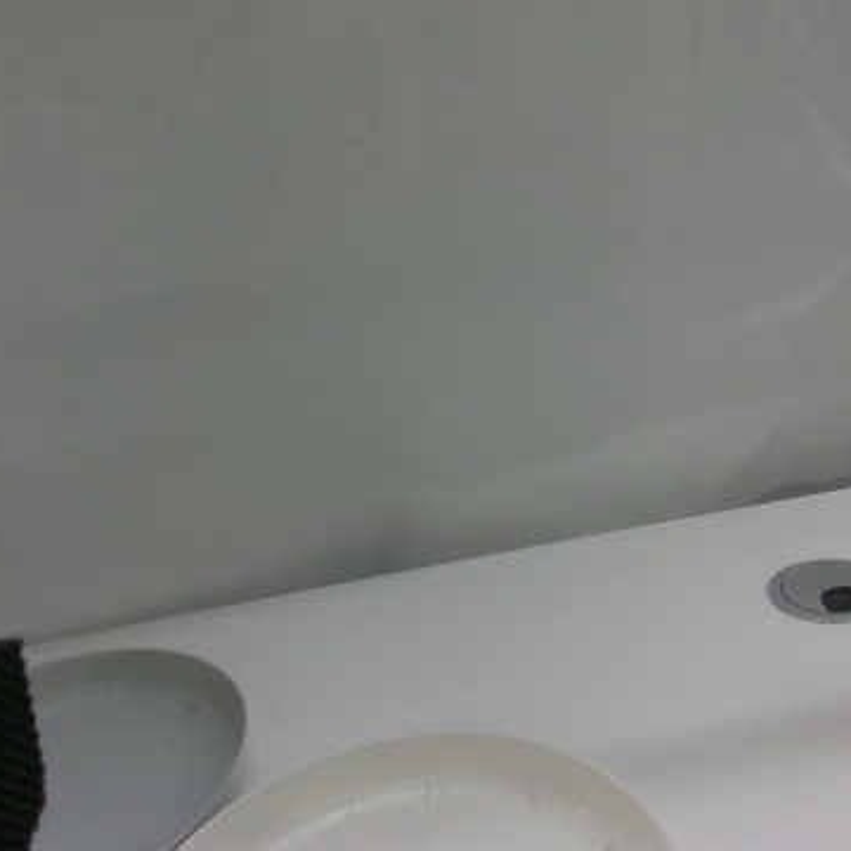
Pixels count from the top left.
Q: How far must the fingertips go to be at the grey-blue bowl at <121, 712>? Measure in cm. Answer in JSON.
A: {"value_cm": 43.6}
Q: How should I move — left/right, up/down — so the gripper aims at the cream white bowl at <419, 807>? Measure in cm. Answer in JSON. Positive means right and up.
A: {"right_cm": -1.3, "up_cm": -20.8}
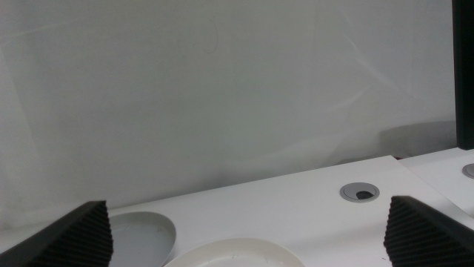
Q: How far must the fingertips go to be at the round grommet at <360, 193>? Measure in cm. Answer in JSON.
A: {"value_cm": 44.5}
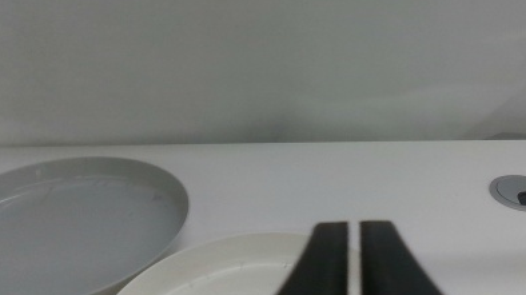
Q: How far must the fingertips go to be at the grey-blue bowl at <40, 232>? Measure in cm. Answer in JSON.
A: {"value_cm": 39.6}
